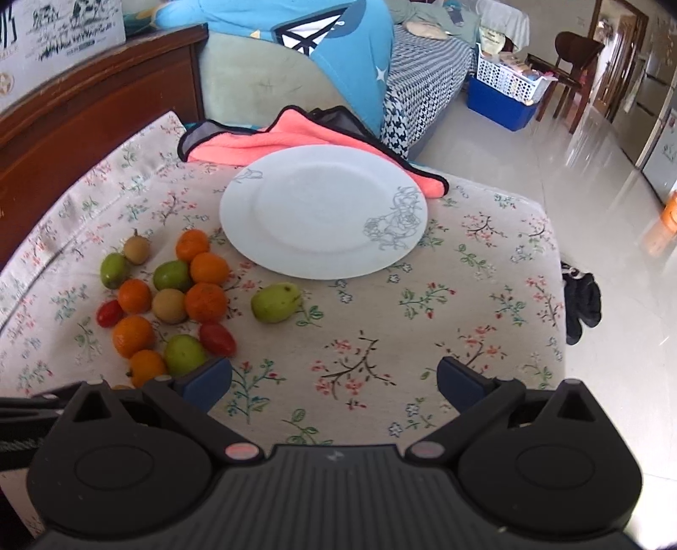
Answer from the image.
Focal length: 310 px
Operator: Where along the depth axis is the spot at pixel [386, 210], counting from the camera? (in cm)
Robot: About 31.0 cm from the camera.
